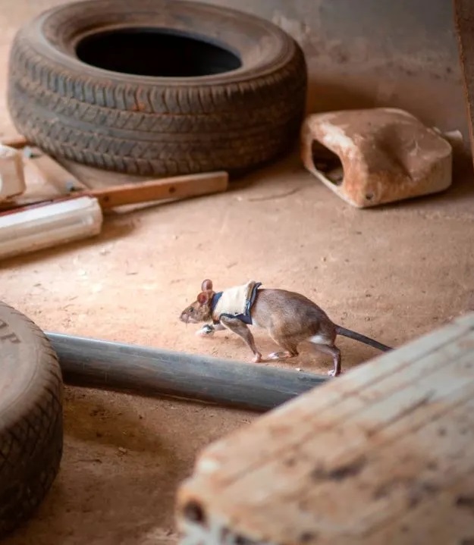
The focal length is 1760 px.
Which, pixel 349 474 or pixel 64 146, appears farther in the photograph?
pixel 64 146

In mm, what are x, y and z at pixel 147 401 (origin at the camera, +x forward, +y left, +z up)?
(5160, 262, -377)

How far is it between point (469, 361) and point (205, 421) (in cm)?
208

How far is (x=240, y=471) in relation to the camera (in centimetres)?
249

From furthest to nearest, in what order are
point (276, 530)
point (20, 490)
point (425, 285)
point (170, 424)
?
point (425, 285) > point (170, 424) > point (20, 490) > point (276, 530)

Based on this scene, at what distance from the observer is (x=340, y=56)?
9.25m

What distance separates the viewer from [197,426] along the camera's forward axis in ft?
16.4

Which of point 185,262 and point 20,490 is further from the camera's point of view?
point 185,262

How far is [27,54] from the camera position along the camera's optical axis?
7727 mm

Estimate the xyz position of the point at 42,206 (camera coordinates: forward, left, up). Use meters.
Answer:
(6.80, 0.75, 0.25)

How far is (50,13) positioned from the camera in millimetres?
8523

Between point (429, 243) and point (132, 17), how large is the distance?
2365 mm

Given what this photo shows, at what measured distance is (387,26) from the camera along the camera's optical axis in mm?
8953

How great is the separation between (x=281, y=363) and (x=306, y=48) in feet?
13.5

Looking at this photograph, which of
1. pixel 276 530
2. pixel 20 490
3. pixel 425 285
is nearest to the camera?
pixel 276 530

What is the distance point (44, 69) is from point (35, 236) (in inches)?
44.8

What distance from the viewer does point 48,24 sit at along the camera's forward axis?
8258 millimetres

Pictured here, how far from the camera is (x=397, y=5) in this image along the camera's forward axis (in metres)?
8.84

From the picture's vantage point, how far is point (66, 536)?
4176mm

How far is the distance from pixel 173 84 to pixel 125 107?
254mm

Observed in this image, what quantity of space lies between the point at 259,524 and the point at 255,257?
4478 millimetres

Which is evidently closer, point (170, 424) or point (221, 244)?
point (170, 424)

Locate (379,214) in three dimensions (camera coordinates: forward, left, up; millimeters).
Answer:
(7531, -609, 249)
